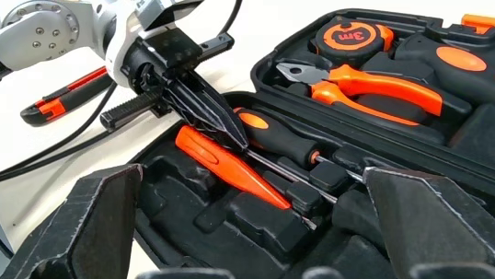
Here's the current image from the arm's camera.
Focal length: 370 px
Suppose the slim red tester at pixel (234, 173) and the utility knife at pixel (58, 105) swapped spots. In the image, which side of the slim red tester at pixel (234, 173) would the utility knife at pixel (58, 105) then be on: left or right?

right

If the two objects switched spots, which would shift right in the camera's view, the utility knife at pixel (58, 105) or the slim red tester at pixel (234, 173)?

the utility knife

